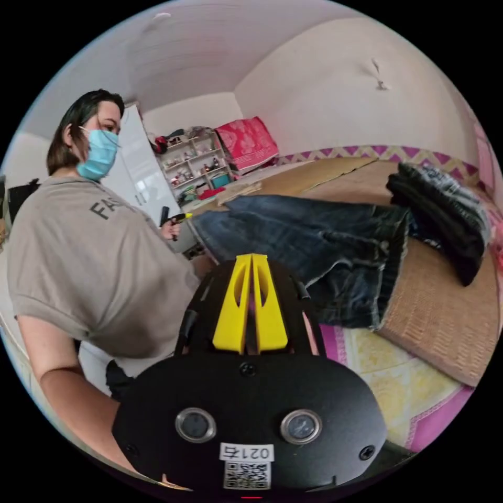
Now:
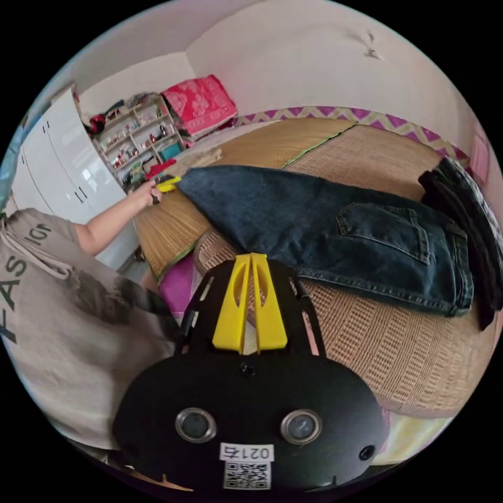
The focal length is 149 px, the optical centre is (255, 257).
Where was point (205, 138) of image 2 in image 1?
[251, 173]
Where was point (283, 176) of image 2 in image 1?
[294, 199]
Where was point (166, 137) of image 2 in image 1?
[218, 168]
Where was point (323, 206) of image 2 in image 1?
[310, 213]
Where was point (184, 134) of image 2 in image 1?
[233, 168]
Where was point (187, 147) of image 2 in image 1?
[235, 179]
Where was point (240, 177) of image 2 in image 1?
[268, 200]
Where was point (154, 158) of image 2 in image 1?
[206, 184]
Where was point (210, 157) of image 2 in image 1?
[252, 188]
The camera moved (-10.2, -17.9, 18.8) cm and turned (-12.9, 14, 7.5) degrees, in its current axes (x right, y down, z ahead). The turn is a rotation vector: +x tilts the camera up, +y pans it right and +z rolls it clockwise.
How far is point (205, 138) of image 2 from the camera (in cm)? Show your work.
Match in image 1: (251, 173)
Lens distortion: too large to triangulate
Depth by eye ≈ 179.6 cm
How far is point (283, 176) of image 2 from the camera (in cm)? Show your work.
Match in image 1: (294, 199)
Lens distortion: too large to triangulate
Depth by eye ≈ 40.1 cm
